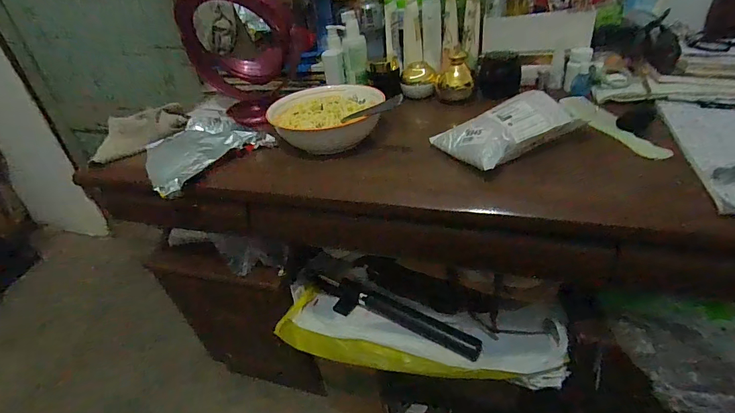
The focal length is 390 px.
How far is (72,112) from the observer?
1.292 m

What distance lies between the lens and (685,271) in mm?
488

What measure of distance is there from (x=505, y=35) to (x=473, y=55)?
0.098 meters

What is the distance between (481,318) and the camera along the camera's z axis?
659 millimetres

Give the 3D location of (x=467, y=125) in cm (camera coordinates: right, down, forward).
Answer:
(13.6, -11.0, 52.7)

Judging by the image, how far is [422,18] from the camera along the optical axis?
2.384 ft

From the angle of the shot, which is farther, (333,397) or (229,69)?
(333,397)

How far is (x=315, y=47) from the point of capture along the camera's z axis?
84.5 cm

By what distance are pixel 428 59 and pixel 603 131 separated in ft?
1.122

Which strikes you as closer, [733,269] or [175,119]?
[733,269]

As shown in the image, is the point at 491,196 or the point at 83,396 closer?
the point at 491,196

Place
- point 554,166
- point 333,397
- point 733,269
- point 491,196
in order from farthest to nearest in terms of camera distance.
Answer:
point 333,397
point 491,196
point 554,166
point 733,269

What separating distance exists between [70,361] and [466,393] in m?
1.309

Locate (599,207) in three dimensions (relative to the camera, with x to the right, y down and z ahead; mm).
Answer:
(331, 1, 558)

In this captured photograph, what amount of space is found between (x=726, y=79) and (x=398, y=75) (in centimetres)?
50.9

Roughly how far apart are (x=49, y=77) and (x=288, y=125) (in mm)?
1160

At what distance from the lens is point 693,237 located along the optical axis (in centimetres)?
48.1

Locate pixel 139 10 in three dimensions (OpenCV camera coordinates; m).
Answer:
(-0.611, -0.525, 1.044)

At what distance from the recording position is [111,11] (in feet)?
3.528

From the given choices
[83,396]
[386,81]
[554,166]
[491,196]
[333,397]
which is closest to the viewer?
[554,166]

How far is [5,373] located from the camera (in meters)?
1.223

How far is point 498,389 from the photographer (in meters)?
0.830

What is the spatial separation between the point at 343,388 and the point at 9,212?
1.625m
